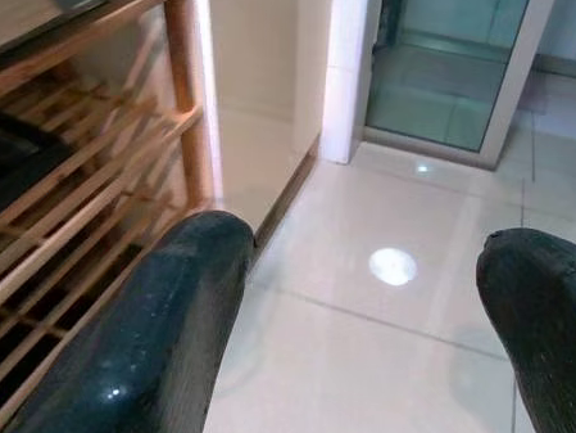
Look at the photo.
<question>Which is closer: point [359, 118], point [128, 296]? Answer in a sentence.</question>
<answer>Point [128, 296] is closer to the camera.</answer>
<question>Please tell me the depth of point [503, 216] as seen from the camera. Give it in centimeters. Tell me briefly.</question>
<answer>Roughly 117.9 centimetres from the viewpoint.</answer>
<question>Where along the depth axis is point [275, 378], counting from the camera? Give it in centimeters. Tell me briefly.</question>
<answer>Close to 87.9 centimetres.</answer>
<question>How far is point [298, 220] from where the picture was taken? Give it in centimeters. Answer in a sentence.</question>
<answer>The depth is 116.1 centimetres.</answer>
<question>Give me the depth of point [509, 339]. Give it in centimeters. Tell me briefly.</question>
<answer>Roughly 9.0 centimetres from the viewpoint.</answer>
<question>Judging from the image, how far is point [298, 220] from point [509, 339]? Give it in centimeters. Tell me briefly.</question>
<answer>~107.1 centimetres</answer>
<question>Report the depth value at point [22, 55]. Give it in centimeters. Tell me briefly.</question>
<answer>44.5 centimetres, roughly.</answer>
